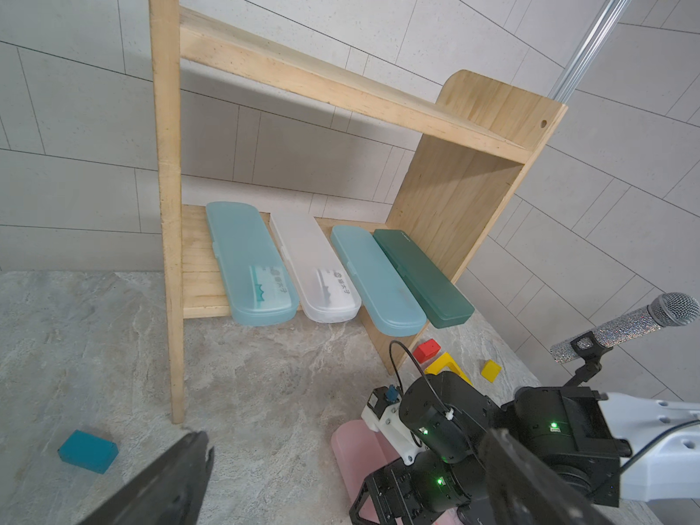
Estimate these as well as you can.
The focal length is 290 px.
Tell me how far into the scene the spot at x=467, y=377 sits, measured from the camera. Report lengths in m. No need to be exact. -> It's about 0.61m away.
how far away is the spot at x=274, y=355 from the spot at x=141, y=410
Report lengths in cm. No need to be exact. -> Roughly 20cm in a straight line.
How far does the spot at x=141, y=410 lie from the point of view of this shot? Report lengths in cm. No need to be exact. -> Maybe 39cm.
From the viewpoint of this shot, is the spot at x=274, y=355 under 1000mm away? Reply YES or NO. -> YES
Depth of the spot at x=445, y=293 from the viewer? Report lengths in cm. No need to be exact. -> Somewhere near 42cm.
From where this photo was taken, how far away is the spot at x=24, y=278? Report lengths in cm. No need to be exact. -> Approximately 48cm.
